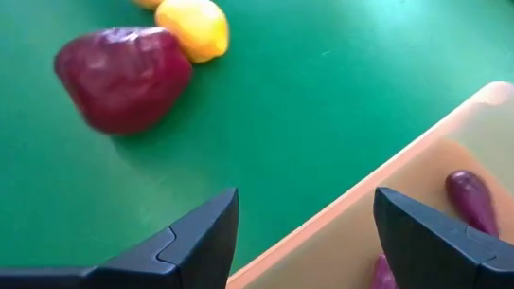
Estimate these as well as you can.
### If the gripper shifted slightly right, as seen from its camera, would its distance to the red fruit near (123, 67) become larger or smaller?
Larger.

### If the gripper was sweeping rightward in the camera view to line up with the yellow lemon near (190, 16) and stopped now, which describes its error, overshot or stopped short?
Overshot.

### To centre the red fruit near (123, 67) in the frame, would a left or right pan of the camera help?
Left.

